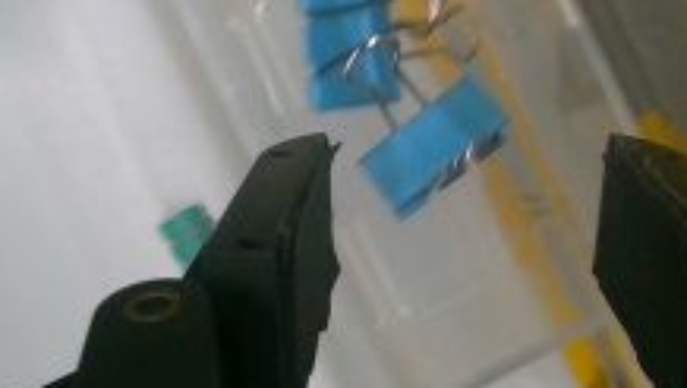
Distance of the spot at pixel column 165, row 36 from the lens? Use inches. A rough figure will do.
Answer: ~17 inches
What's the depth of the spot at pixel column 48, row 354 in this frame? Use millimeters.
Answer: ~433 millimeters
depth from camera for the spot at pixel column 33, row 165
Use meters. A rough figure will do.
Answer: ~0.43 meters
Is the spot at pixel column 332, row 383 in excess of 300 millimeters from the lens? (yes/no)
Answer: yes
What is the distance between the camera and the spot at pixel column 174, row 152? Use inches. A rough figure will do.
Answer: ~17 inches
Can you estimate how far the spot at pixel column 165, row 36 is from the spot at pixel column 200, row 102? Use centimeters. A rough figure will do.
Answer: ~5 centimeters
